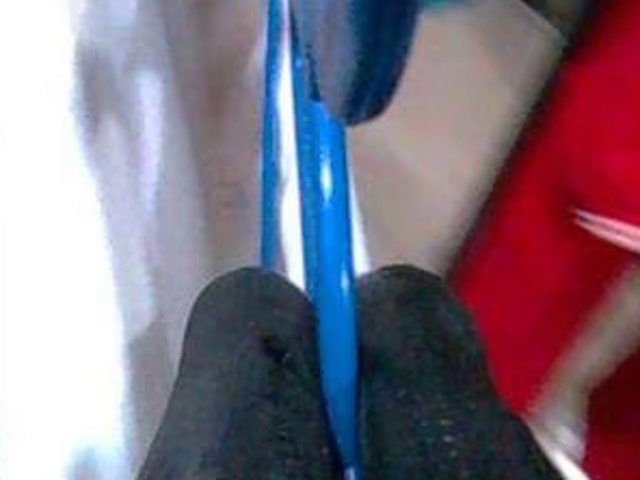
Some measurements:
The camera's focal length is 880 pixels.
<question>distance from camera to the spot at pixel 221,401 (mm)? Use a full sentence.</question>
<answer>The distance between the lens and the spot at pixel 221,401 is 70 millimetres.</answer>
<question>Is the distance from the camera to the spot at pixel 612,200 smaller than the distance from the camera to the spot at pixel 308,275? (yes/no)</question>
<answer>no</answer>
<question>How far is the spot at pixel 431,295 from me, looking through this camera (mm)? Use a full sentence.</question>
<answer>Along the camera's viewing axis, the spot at pixel 431,295 is 86 millimetres out.</answer>
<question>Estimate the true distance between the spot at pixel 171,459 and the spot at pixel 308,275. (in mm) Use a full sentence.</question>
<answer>From the spot at pixel 171,459 to the spot at pixel 308,275 it is 26 millimetres.</answer>
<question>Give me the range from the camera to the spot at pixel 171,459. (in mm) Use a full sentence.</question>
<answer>The distance between the lens and the spot at pixel 171,459 is 67 millimetres.</answer>
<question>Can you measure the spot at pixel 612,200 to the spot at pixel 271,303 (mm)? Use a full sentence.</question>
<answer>From the spot at pixel 612,200 to the spot at pixel 271,303 it is 365 millimetres.</answer>
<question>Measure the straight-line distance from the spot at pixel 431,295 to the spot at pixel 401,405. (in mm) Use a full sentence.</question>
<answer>A string stretched from the spot at pixel 431,295 to the spot at pixel 401,405 would measure 17 millimetres.</answer>
